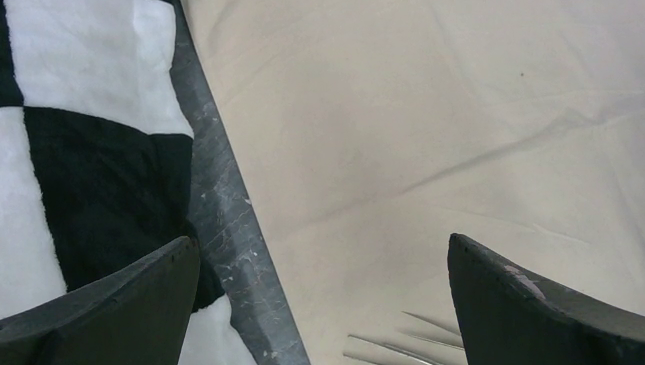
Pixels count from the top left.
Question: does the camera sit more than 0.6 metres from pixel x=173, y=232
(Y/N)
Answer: N.

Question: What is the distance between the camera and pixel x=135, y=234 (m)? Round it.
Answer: Roughly 0.29 metres.

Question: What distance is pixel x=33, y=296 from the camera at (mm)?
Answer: Roughly 227 millimetres.

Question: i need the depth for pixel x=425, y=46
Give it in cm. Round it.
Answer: Roughly 45 centimetres.

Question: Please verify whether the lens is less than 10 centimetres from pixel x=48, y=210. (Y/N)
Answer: N.

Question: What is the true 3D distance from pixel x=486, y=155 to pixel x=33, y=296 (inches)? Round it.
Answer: Roughly 15 inches.

